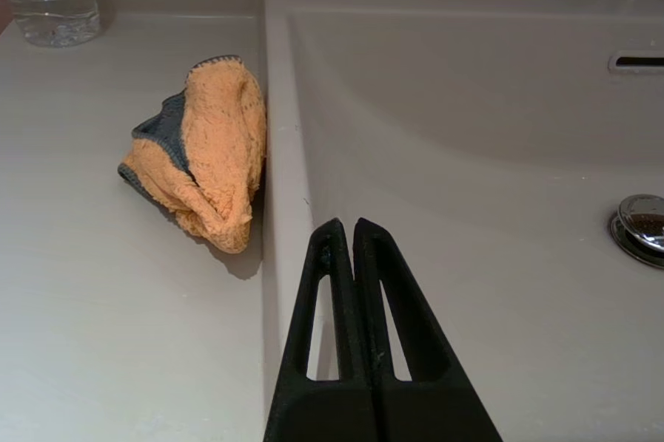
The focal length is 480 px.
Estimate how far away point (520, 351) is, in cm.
26.0
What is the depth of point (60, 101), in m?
0.35
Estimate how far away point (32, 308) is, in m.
0.23
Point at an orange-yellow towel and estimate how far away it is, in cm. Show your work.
Position in the image: (200, 150)
Edges: (169, 212), (264, 101)
Size in pixels = sqrt((264 - 169)**2 + (212 - 101)**2) = 146 px
Physical size ~ 7.3 cm
Distance from the camera = focal length * physical size / size in pixels = 480 * 7.3 / 146 = 24.0 cm
